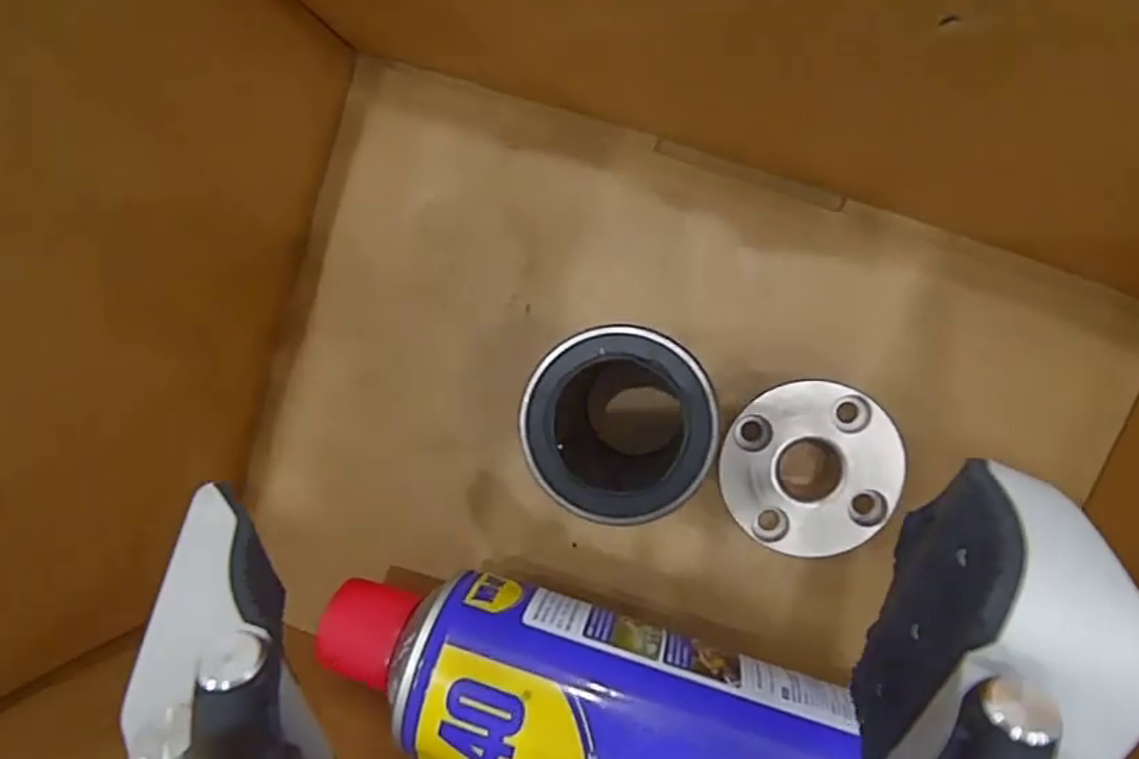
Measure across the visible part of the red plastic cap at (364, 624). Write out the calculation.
True size ≈ 3.0 cm
Edges: (344, 674), (381, 583)
Size in the image = √((381 - 344)² + (674 - 583)²) = 98 px
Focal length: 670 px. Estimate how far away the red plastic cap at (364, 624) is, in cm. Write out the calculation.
Depth = focal length × true size / size in the image = 670 × 3.0 / 98 = 20.5 cm
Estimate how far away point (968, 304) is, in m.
0.208
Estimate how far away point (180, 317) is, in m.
0.197
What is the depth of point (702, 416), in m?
0.162
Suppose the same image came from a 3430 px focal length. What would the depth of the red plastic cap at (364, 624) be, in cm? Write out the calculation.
Depth = focal length × true size / size in the image = 3430 × 3.0 / 98 = 105.0 cm
